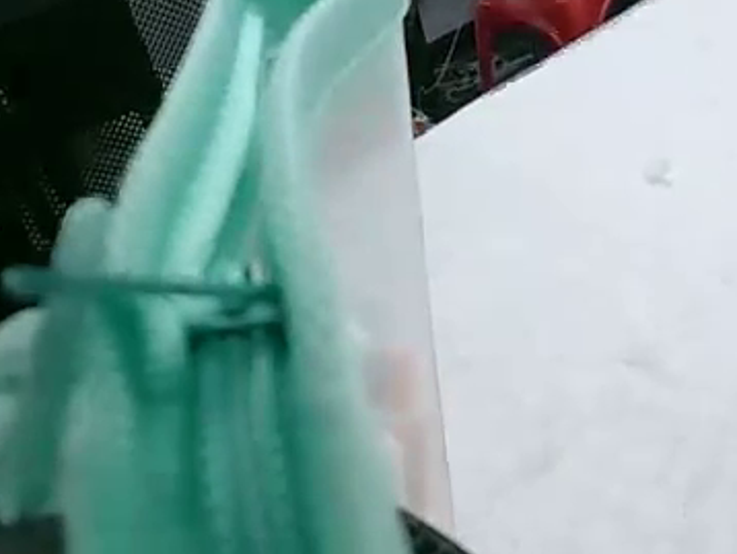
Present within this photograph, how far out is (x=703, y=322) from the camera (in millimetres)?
353

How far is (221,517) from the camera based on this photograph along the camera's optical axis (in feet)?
0.39

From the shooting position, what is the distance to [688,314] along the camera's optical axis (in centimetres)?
35.9

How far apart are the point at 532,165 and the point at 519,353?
0.14 metres

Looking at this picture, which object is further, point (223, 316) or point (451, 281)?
point (451, 281)

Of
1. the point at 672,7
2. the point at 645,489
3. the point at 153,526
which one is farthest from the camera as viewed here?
the point at 672,7

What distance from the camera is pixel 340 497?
11.7cm

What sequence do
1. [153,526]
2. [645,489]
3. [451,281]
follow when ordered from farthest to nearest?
[451,281] → [645,489] → [153,526]

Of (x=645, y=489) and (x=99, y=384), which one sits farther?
(x=645, y=489)

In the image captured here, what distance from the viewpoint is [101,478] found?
0.12m

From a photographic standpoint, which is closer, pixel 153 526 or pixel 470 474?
pixel 153 526

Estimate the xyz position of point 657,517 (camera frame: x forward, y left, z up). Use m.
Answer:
(0.293, -0.091, -0.076)

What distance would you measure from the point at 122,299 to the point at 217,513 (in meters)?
0.03

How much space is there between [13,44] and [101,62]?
0.05 m

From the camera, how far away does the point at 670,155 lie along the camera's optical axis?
0.45m

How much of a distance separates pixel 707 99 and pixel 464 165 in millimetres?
126

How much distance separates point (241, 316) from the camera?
12.9 cm

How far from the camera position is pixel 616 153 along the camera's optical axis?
463 millimetres

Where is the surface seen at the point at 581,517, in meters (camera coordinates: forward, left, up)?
(0.303, -0.070, -0.079)

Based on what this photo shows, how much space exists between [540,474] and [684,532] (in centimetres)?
5.3

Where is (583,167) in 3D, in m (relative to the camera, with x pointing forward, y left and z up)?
(0.463, -0.107, 0.054)

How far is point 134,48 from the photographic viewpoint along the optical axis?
1.654 ft

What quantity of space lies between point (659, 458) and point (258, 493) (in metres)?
0.23
